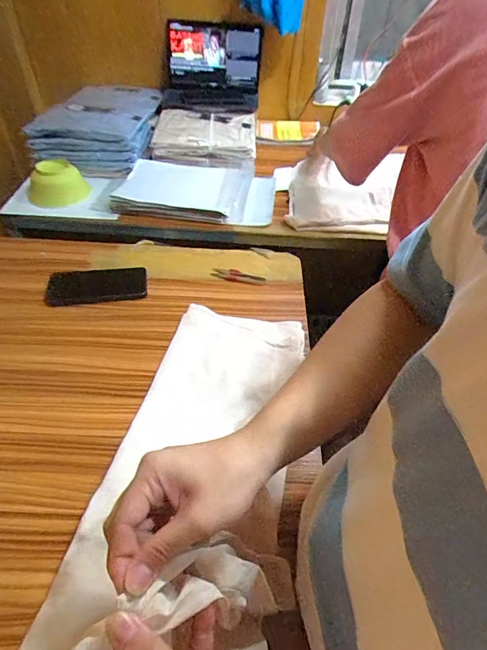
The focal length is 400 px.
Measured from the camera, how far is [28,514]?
0.439 metres

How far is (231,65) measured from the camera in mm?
1114

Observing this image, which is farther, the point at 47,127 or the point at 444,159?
the point at 47,127

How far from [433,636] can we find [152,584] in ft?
0.574

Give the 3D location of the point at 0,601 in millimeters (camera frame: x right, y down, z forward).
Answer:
(-233, 264, 382)

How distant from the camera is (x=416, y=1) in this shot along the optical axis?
45.76 inches

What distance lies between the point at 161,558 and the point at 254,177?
91.2cm

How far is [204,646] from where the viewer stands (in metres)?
0.278

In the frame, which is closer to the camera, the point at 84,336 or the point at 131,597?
the point at 131,597

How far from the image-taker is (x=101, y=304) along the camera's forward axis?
67.3 cm

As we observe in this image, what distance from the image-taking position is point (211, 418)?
1.689 feet

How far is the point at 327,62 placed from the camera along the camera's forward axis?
122.5cm

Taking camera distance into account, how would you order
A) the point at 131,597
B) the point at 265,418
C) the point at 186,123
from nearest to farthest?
the point at 131,597, the point at 265,418, the point at 186,123

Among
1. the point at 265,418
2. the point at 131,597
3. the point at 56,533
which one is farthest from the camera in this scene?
the point at 56,533

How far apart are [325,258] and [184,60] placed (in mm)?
756

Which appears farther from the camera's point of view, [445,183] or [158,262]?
[158,262]

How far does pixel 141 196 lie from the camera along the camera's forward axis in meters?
0.967

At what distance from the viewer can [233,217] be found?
0.861 meters

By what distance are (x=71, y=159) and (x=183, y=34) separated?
0.516 m

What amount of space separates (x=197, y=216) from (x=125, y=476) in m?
0.572

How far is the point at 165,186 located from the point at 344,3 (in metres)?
0.753

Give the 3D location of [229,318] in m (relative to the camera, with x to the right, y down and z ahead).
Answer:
(-0.023, -0.011, 0.662)

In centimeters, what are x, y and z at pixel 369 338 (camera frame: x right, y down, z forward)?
(11.9, 1.3, 37.7)
